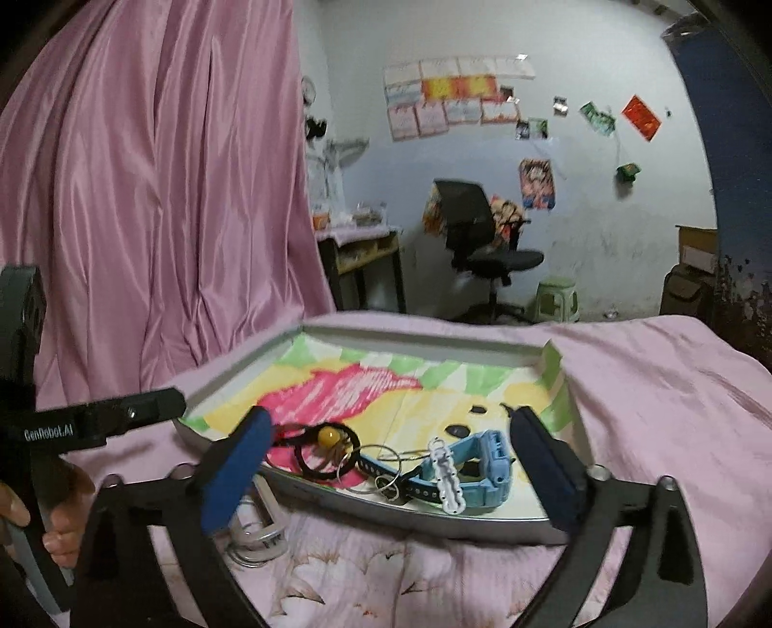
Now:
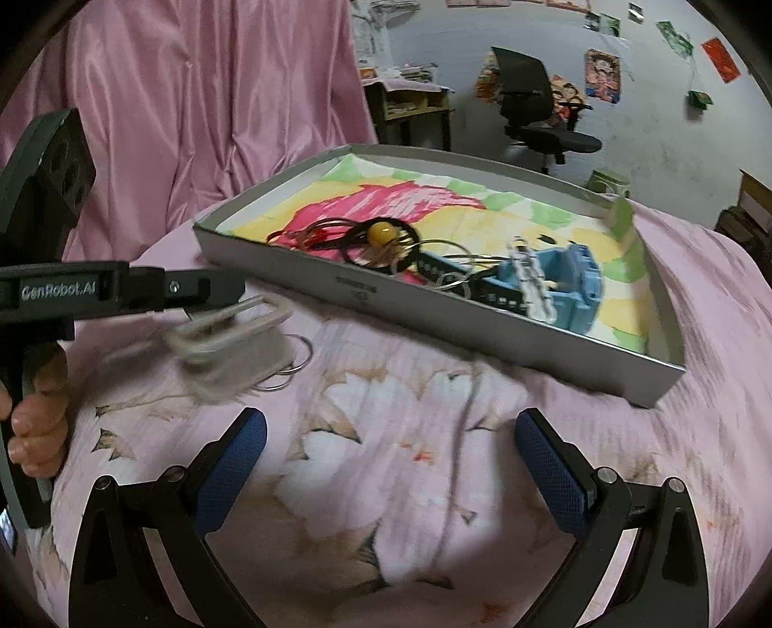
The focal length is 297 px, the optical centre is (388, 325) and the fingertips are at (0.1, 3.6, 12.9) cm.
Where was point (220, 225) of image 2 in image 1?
[193, 412]
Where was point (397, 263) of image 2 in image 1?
[341, 469]
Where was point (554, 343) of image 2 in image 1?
[467, 525]
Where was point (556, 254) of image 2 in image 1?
[473, 441]
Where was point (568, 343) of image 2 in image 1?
[478, 525]
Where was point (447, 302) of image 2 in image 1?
[378, 508]
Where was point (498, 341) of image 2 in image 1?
[423, 527]
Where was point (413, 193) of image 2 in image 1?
[358, 379]
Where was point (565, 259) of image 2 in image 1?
[479, 447]
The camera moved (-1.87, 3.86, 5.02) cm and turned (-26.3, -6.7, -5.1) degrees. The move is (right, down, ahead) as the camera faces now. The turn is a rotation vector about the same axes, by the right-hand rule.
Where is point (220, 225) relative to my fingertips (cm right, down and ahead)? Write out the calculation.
In image 1: (193, 412)
Lens distortion: too large to triangulate
Depth by eye ≈ 22.1 cm
Right of the camera ≈ -14.8 cm
Down from the camera ≈ -8.8 cm
From the fingertips = (right, down, depth) - fingertips = (-14.8, -8.8, 22.1) - (0.1, 3.6, 12.9) = (-14.9, -12.4, 9.2) cm
Between the fingers? no
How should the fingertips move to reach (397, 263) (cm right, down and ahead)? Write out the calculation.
In image 1: (341, 469)
Lens distortion: too large to triangulate
Depth by eye ≈ 17.2 cm
Right of the camera = (x - centre x) · depth / focal length = (397 - 388) · 17.2 / 297 = 0.5 cm
Down from the camera = (y - centre y) · depth / focal length = (263 - 325) · 17.2 / 297 = -3.6 cm
From the fingertips = (right, down, depth) - fingertips = (0.5, -3.6, 17.2) - (0.1, 3.6, 12.9) = (0.4, -7.2, 4.3) cm
Between the fingers? no
